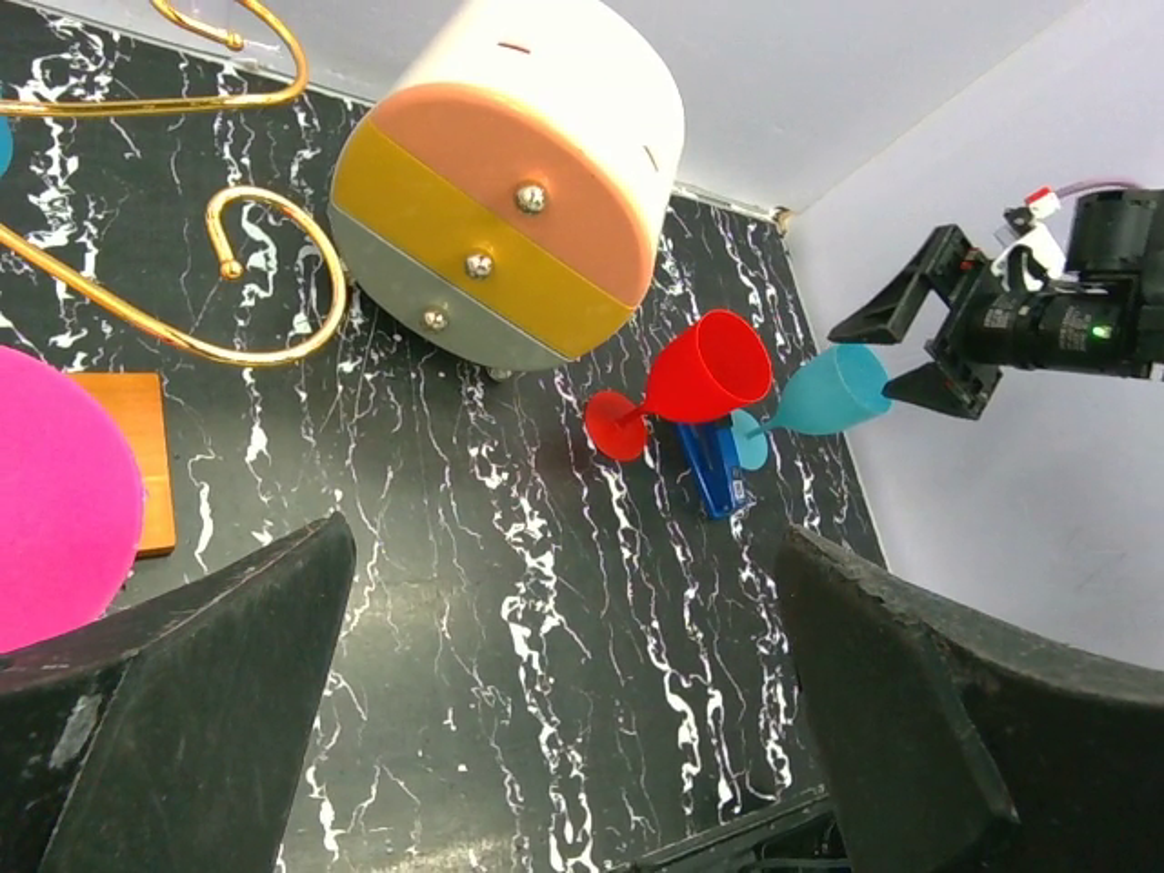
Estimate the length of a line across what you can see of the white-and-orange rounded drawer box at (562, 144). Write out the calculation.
Physical span ≈ 28.3 cm
Opposite edges: (403, 323), (650, 46)
Span in the image = √((650 − 403)² + (323 − 46)²) = 371 px
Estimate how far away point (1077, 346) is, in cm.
48.0
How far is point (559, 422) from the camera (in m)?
0.67
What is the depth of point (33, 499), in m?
0.14
